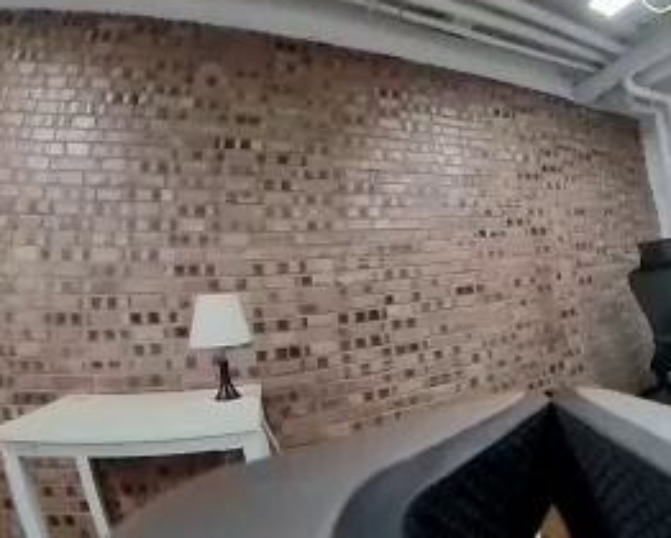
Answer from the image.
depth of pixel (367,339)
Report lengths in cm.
I'd estimate 180.7 cm.
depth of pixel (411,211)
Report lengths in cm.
I'd estimate 189.9 cm.
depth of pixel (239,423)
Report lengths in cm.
I'd estimate 116.7 cm.
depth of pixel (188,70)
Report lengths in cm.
I'd estimate 173.6 cm.
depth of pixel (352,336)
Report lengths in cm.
I'd estimate 179.7 cm.
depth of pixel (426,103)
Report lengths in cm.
I'd estimate 196.5 cm.
